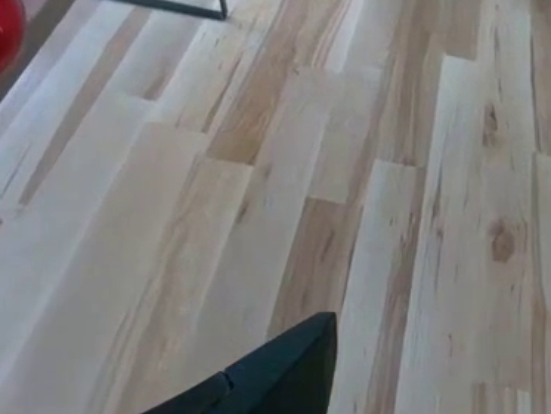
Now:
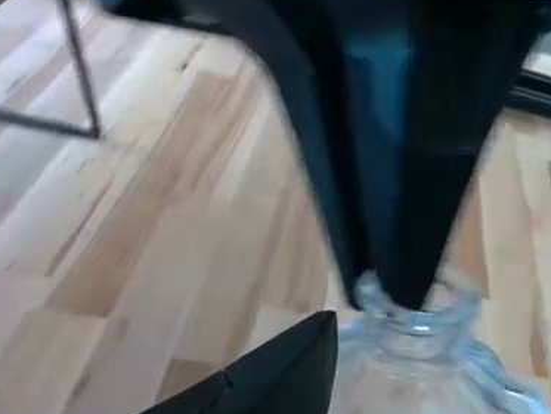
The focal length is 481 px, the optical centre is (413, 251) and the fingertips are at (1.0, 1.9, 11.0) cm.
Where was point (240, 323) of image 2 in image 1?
[358, 172]
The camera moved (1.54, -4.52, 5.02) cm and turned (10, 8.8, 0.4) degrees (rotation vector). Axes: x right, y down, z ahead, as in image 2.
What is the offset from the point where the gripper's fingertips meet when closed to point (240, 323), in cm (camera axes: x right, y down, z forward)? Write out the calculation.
In image 1: (358, 172)
Lens distortion: small
Without the rotation = (358, 172) rotated by (-10, -8.8, -0.4) degrees = (282, 256)
Parallax in y = 256 - 323 = -67 px
Pixels from centre = 256 - 251 = 5 px
Depth = (focal length * move down - pixels from centre * move ahead) / parallax = (481 * (-4.52) - 5 * 5.02) / (-67) = (-2174.12 - 25.1) / (-67) = -2199.22 / (-67) = 32.8 cm
Right of the camera = (x - centre x) * depth / focal length = (240 - 413) * 32.8 / 481 = -11.8 cm
Down from the camera = (y - centre y) * depth / focal length = (323 - 251) * 32.8 / 481 = 4.9 cm
Offset = (right, down, depth) - fingertips = (-11.8, 4.9, 32.8) - (1.0, 1.9, 11.0) = (-12.8, 3.0, 21.8) cm
Between the fingers? no
